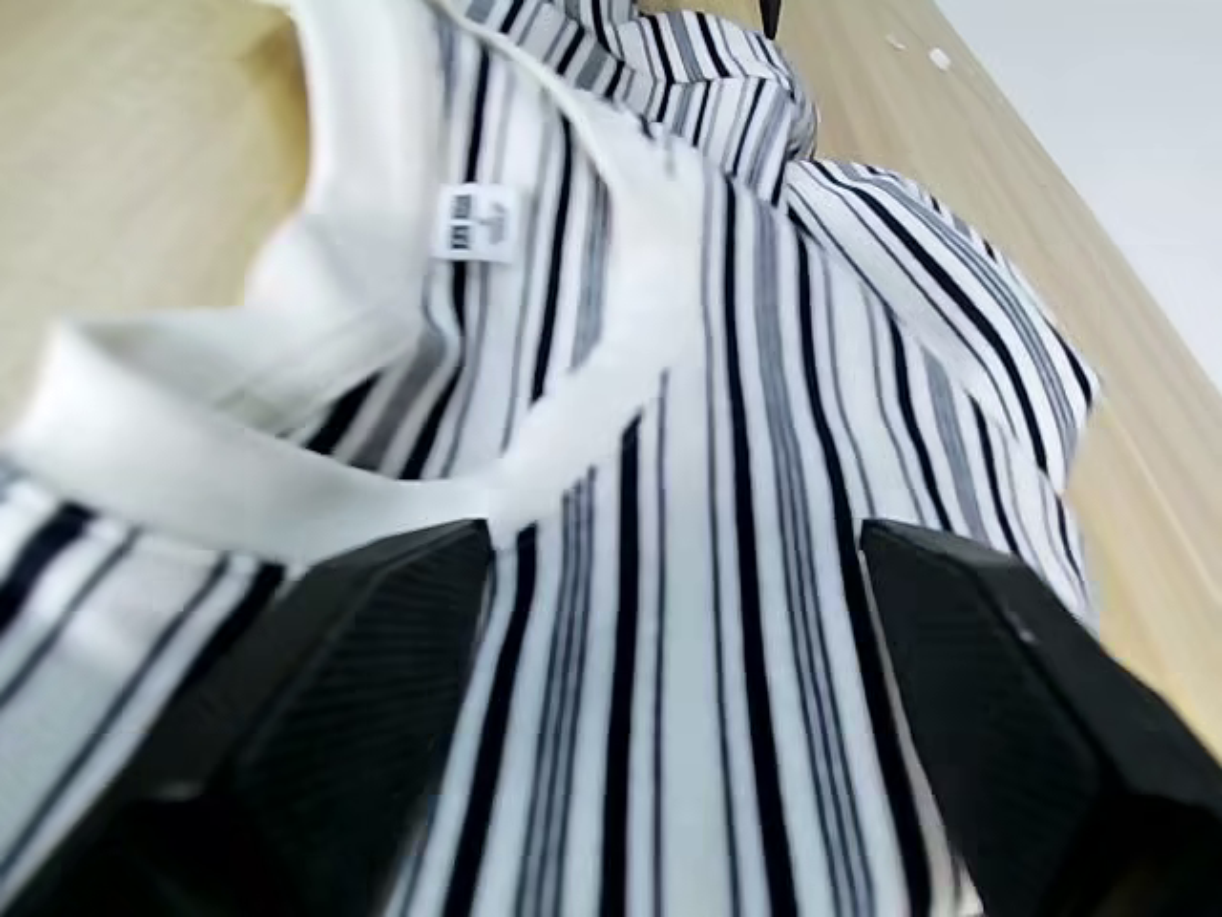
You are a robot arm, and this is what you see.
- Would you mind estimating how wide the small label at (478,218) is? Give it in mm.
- 18 mm
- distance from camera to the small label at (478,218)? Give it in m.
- 0.146 m
